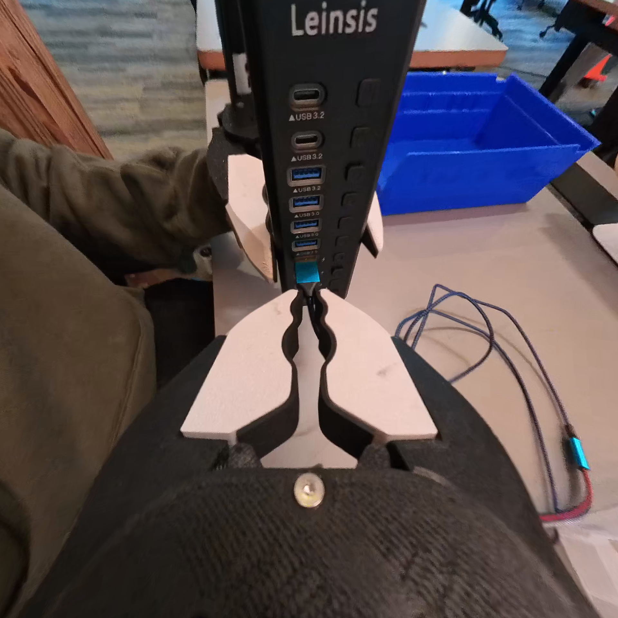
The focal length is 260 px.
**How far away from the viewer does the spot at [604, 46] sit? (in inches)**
51.8 inches.

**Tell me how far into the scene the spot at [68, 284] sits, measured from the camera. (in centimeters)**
21.5 centimeters.

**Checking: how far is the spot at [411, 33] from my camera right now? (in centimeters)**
7.4 centimeters.

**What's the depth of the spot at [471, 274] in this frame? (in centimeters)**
35.7 centimeters.

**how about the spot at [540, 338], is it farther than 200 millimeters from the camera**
Yes.

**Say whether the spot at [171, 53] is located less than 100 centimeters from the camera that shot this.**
No.

